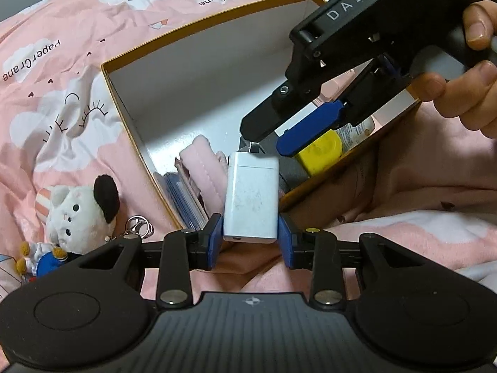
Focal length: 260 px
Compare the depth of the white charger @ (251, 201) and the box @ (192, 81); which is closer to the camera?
From the camera's viewpoint, the closer of the white charger @ (251, 201) and the box @ (192, 81) is the white charger.
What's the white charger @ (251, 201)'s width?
To grasp the white charger @ (251, 201), the gripper must open about 0.029m.
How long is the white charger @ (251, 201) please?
The physical length of the white charger @ (251, 201) comes to roughly 0.053m.
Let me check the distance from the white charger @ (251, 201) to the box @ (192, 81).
The vector from the white charger @ (251, 201) to the box @ (192, 81) has a length of 0.266m.
